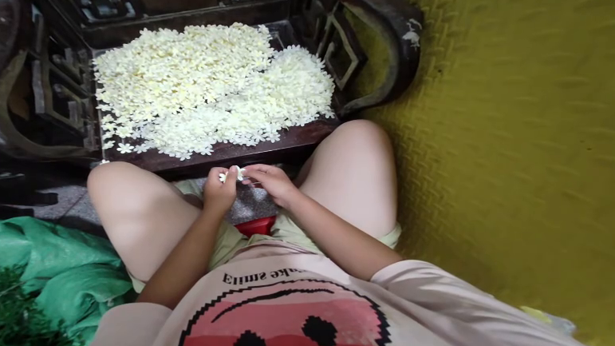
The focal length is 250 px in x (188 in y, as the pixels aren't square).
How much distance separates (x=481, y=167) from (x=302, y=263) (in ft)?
0.88

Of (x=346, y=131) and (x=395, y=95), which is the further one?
(x=346, y=131)

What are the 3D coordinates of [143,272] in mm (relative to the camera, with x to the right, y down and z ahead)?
(-248, 202, 332)

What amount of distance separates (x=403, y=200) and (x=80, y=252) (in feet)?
2.11

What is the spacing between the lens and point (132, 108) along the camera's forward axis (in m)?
0.51

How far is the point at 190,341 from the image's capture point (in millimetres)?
200

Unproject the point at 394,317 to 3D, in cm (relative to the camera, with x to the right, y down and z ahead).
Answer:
(6.6, 15.4, 22.2)

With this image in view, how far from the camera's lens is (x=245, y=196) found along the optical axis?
0.85m

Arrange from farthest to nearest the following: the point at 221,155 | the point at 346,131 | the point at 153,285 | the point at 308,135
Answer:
the point at 308,135 > the point at 221,155 > the point at 346,131 > the point at 153,285

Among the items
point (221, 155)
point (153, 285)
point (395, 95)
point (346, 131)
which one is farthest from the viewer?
point (221, 155)

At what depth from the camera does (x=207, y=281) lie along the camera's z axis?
279mm

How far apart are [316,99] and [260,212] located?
49.8 cm

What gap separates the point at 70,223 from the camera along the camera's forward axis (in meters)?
0.67

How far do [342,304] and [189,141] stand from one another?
0.46 m

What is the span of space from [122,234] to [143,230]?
3.6 cm

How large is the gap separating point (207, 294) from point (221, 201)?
175 mm

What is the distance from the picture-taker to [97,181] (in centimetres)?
34.0

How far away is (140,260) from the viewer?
0.33 m

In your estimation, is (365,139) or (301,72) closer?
(365,139)

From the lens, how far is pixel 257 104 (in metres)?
0.55

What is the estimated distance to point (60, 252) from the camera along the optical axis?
372 mm

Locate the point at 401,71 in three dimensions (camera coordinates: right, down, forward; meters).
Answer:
(0.125, -0.189, 0.400)

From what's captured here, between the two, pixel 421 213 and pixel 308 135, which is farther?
pixel 308 135
